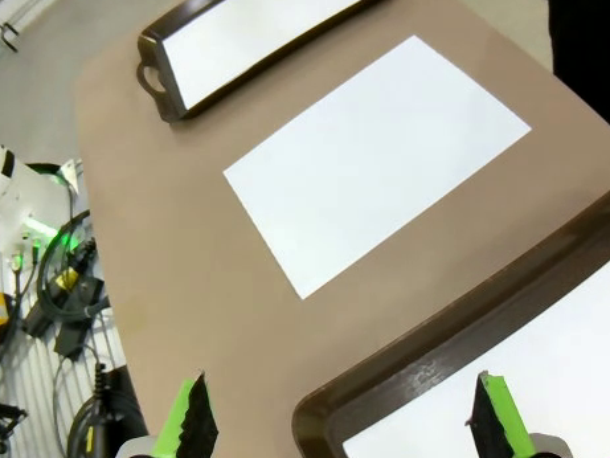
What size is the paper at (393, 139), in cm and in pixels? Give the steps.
Physical span: about 30.2 cm
Edge pixels: (262, 236), (473, 80)
Span in the image = sqrt((473 - 262)^2 + (236 - 80)^2) = 262 px
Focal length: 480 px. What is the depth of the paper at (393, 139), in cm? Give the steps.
Distance from the camera = focal length * physical span / span in the image = 480 * 30.2 / 262 = 55.3 cm
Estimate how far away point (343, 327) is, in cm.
45.2
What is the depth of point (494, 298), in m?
0.402
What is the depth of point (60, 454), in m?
0.655
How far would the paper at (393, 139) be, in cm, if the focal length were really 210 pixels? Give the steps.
Distance from the camera = focal length * physical span / span in the image = 210 * 30.2 / 262 = 24.2 cm
